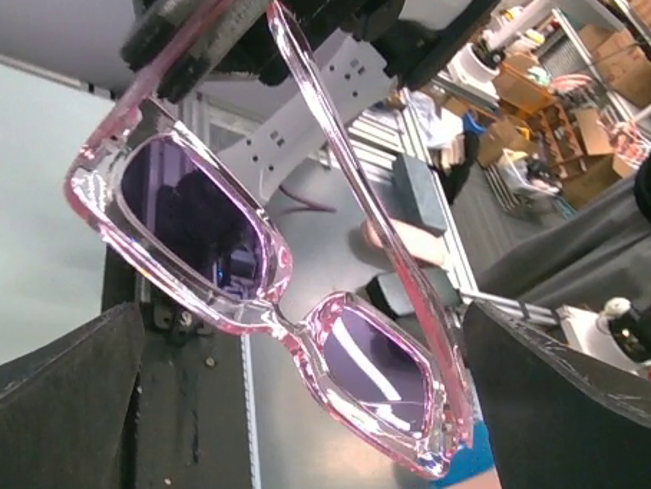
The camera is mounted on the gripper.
the spot at pixel (343, 181) observed depth ... 36.9 inches.
direct distance the spot at pixel (481, 167)–the spot at pixel (343, 181) ... 89.6 inches.
camera range to the spot at pixel (347, 392) ... 6.5 inches.
the spot at pixel (578, 359) distance to camera ... 4.0 inches.
distance from the spot at pixel (578, 359) to the spot at pixel (347, 392) ... 3.0 inches.
camera depth of the spot at pixel (569, 187) ... 136.5 inches.
nearer item, the spot at pixel (26, 30) vs the spot at pixel (481, 167) ... The spot at pixel (26, 30).
the spot at pixel (518, 220) camera range ... 117.0 inches.
